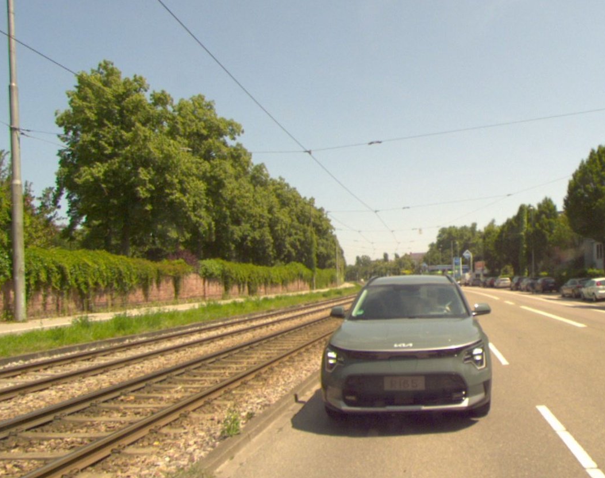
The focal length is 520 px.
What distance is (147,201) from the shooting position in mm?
35761

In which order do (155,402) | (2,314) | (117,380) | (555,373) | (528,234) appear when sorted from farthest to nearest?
(528,234) > (2,314) > (117,380) > (155,402) > (555,373)

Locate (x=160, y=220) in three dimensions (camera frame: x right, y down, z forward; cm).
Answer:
(-834, -98, 3684)

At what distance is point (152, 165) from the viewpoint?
4075 cm

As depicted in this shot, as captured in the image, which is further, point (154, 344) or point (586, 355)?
point (154, 344)

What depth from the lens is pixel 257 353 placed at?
42.9ft

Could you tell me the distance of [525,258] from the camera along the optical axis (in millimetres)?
68961

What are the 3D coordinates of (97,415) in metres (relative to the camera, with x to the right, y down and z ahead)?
(-2.60, 2.40, 7.75)

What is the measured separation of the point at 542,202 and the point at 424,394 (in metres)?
63.5

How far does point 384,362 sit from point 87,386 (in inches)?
268

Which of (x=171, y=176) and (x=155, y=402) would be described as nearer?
(x=155, y=402)

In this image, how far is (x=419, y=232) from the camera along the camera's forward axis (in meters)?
44.8

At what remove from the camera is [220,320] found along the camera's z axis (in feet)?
70.7

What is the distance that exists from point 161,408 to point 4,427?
1.74 m

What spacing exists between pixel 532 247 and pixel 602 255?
11.2m

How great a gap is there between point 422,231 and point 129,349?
3443 cm

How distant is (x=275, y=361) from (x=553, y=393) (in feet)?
21.4

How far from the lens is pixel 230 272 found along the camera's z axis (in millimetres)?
41968

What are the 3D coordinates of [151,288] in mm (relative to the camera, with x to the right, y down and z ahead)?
(-7538, 2824, 30985)

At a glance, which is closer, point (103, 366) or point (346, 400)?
point (346, 400)

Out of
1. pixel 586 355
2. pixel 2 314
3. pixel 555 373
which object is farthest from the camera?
pixel 2 314

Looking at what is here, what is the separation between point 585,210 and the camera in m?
40.9

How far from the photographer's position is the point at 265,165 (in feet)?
204
